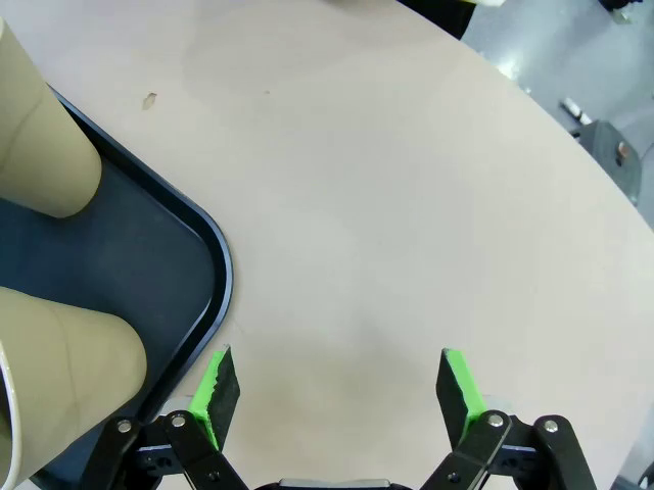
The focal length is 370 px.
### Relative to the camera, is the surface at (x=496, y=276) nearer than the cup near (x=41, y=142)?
nope

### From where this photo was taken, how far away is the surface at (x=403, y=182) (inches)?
About 10.8 inches.

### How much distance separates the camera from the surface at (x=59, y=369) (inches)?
Its depth is about 4.4 inches.

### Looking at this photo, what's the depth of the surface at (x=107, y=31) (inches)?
Its depth is about 10.4 inches.

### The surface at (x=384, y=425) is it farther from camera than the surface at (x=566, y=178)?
nope

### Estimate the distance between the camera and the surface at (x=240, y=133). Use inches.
About 10.3 inches from the camera.

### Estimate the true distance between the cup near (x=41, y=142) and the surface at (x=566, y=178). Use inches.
Roughly 16.3 inches.

